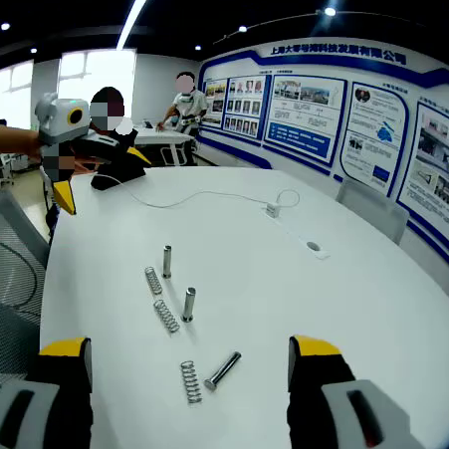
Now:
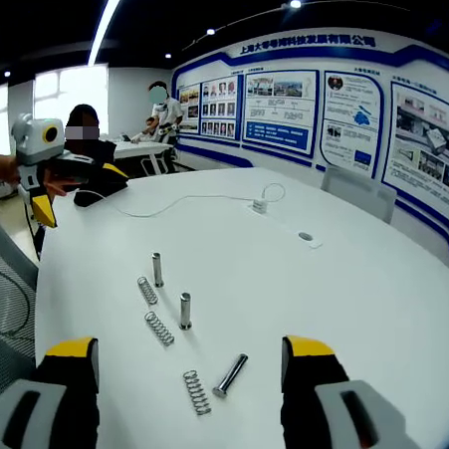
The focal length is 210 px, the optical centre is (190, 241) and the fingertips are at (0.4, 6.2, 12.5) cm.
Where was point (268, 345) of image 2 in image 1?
[263, 346]
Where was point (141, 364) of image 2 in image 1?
[143, 350]
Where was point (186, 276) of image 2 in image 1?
[193, 270]
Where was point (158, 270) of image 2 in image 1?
[168, 262]
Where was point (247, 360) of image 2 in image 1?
[240, 358]
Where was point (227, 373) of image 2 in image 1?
[220, 368]
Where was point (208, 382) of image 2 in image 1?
[202, 374]
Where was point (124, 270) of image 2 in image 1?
[134, 258]
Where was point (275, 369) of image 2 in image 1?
[279, 368]
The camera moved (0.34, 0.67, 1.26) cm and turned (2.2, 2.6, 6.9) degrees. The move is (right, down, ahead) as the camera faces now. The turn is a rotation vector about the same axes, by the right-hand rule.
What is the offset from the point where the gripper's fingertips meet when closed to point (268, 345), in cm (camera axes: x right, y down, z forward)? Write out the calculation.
Same point in image 1: (263, 346)
Lens distortion: too large to triangulate
Estimated depth ≈ 23.4 cm
Right of the camera ≈ 10.0 cm
Down from the camera ≈ 13.4 cm
From the fingertips = (right, down, depth) - fingertips = (10.0, 13.4, 23.4) - (0.4, 6.2, 12.5) = (9.6, 7.2, 10.9) cm
Between the fingers? no
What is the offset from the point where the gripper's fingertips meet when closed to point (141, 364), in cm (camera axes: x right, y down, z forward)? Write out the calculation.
Same point in image 1: (143, 350)
Lens distortion: too large to triangulate
Estimated depth ≈ 21.1 cm
Right of the camera ≈ -5.7 cm
Down from the camera ≈ 14.4 cm
From the fingertips = (right, down, depth) - fingertips = (-5.7, 14.4, 21.1) - (0.4, 6.2, 12.5) = (-6.1, 8.2, 8.6) cm
Between the fingers? no
